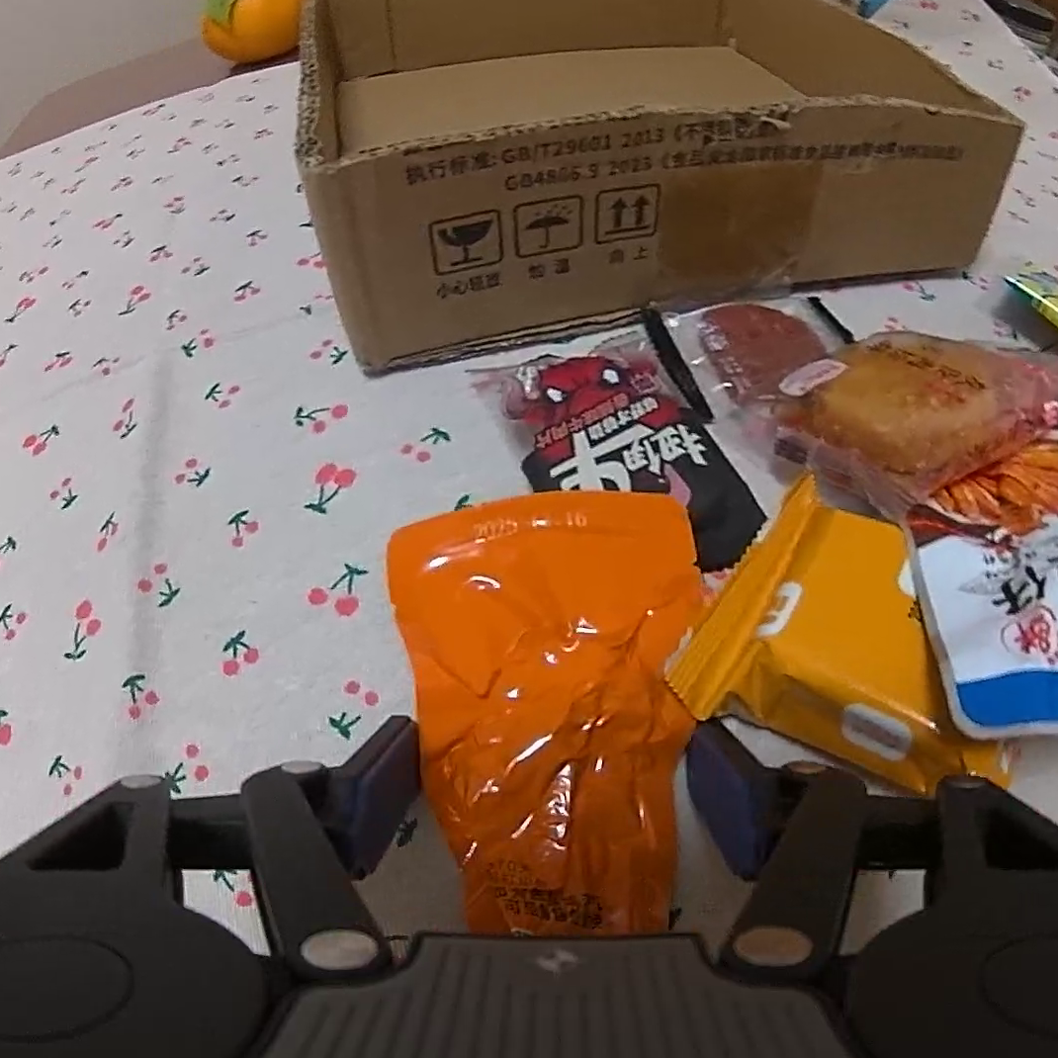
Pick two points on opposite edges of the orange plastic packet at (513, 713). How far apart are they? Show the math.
Real size ≈ 6.0 cm
Endpoints: (415, 713), (686, 713)
Size in the image = 686 - 415 = 271 px
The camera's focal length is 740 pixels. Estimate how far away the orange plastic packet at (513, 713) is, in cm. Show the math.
Distance from the camera = focal length × real size / size in the image = 740 × 6.0 / 271 = 16.4 cm
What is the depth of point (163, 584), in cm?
18.8
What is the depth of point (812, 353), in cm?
23.1
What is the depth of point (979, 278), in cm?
26.6
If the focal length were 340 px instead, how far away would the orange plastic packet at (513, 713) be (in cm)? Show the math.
Distance from the camera = focal length × real size / size in the image = 340 × 6.0 / 271 = 7.5 cm
